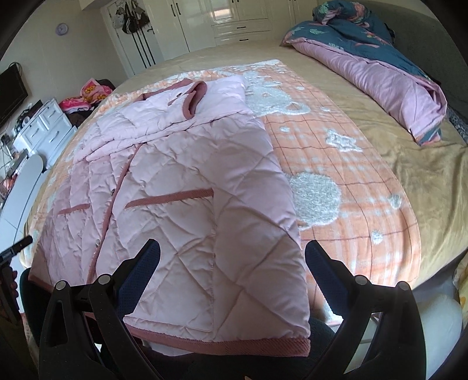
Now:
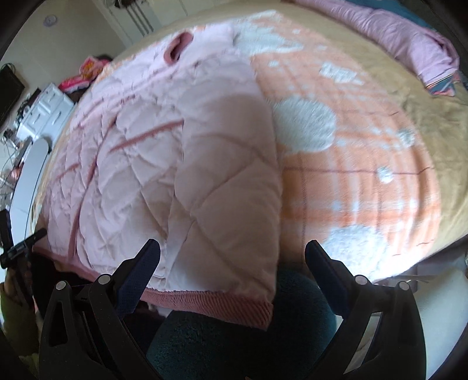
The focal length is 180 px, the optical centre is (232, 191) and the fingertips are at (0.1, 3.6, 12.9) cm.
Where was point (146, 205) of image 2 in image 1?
[188, 272]
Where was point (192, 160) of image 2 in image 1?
[231, 234]
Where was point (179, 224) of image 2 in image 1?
[227, 290]
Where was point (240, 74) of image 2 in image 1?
[262, 145]
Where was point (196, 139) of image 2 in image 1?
[230, 213]
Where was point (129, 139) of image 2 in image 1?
[153, 197]
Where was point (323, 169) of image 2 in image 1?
[331, 238]
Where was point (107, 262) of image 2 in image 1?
[139, 315]
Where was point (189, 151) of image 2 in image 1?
[225, 224]
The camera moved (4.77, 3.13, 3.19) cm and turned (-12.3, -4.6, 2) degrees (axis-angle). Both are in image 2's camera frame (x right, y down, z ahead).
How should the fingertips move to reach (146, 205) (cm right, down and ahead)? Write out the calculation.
Same point in image 1: (188, 272)
Lens distortion: small
Without the rotation = (188, 272) rotated by (12.3, 4.6, -2) degrees = (208, 229)
Shift in x = 208 - 146 = 62 px
Pixels from centre = 208 - 232 = -24 px
Depth = (focal length * move right - pixels from centre * move ahead) / shift = (180 * 4.77 - (-24) * 3.19) / 62 = (858.6 - (-76.56)) / 62 = 935.16 / 62 = 15.1 cm
Right of the camera ≈ -7.9 cm
Down from the camera ≈ 1.3 cm
From the fingertips = (right, down, depth) - fingertips = (-7.9, 1.3, 15.1) - (0.1, 3.6, 12.9) = (-8.0, -2.3, 2.2) cm
Between the fingers? no
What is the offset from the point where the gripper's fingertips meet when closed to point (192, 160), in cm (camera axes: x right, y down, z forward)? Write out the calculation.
Same point in image 1: (231, 234)
Lens distortion: small
Without the rotation = (231, 234) rotated by (12.3, 4.6, -2) degrees = (246, 194)
Shift in x = 246 - 192 = 54 px
Pixels from centre = 246 - 232 = 14 px
Depth = (focal length * move right - pixels from centre * move ahead) / shift = (180 * 4.77 - 14 * 3.19) / 54 = (858.6 - 44.66) / 54 = 813.94 / 54 = 15.1 cm
Right of the camera = (x - centre x) * depth / focal length = (192 - 232) * 15.1 / 180 = -3.4 cm
Down from the camera = (y - centre y) * depth / focal length = (160 - 191) * 15.1 / 180 = -2.6 cm
From the fingertips = (right, down, depth) - fingertips = (-3.4, -2.6, 15.1) - (0.1, 3.6, 12.9) = (-3.5, -6.2, 2.2) cm
Between the fingers? no
